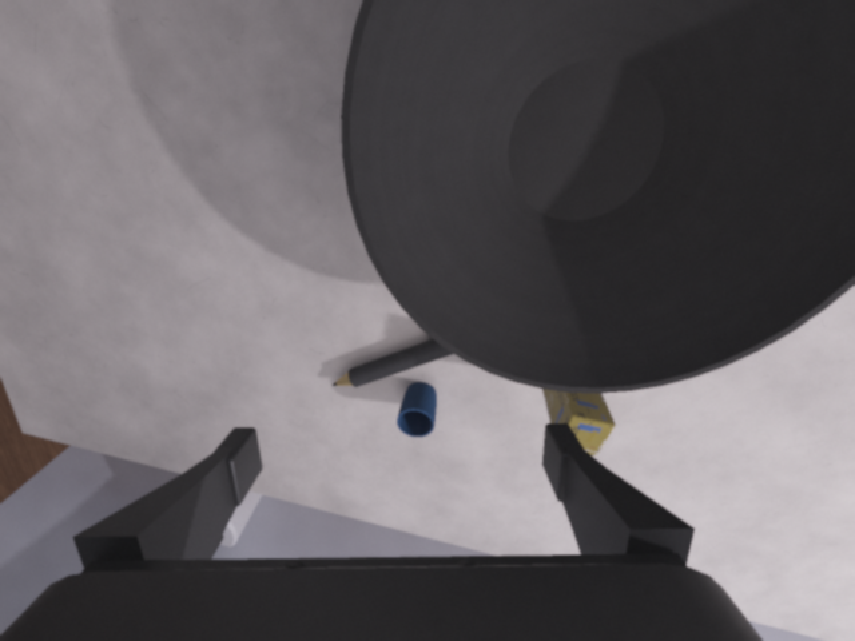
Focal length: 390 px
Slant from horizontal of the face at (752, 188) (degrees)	43
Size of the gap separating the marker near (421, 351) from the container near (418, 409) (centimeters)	2.0
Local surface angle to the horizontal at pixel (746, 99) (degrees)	42
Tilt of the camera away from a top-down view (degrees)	30
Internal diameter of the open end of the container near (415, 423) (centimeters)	2.7
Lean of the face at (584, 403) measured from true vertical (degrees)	0
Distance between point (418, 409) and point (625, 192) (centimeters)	21.0
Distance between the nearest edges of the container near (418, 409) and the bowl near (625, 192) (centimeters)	9.5
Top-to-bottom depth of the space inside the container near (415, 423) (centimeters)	3.1
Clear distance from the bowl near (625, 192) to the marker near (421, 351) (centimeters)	5.3
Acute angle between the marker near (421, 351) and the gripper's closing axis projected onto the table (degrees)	25
